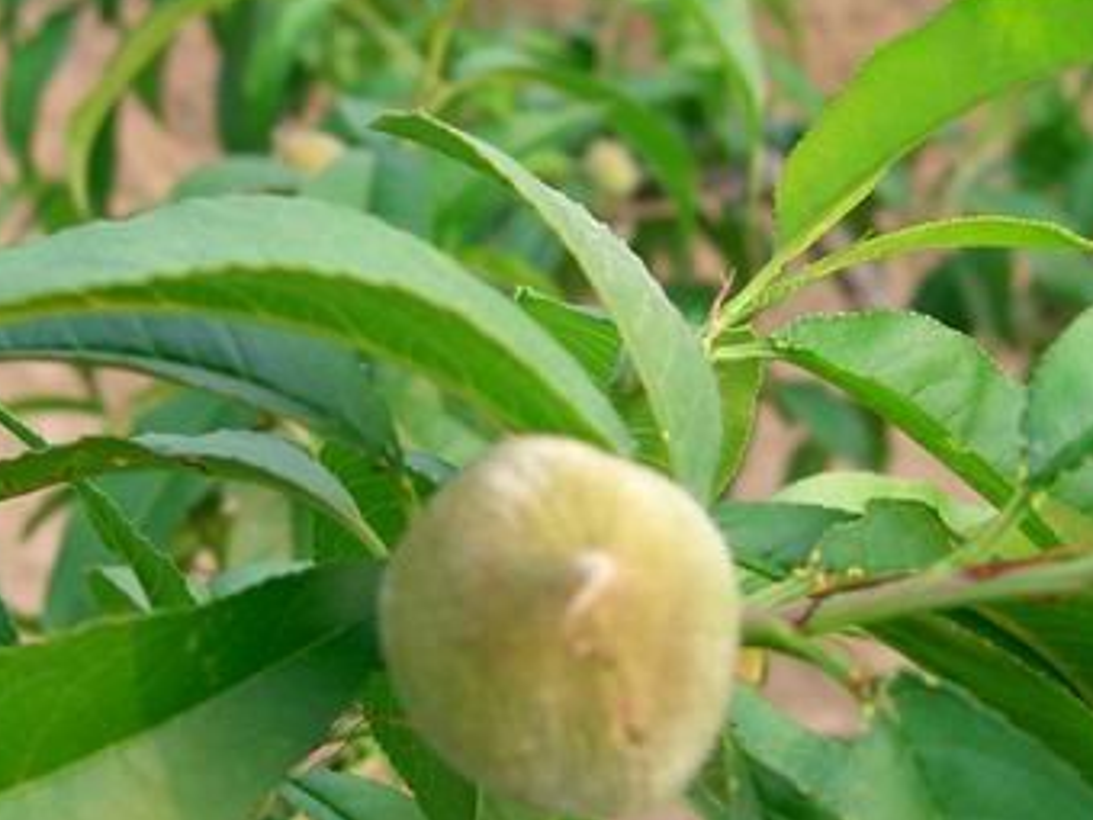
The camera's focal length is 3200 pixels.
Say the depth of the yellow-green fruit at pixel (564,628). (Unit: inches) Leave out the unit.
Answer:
11.2
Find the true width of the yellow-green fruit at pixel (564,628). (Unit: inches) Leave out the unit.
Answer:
1.4
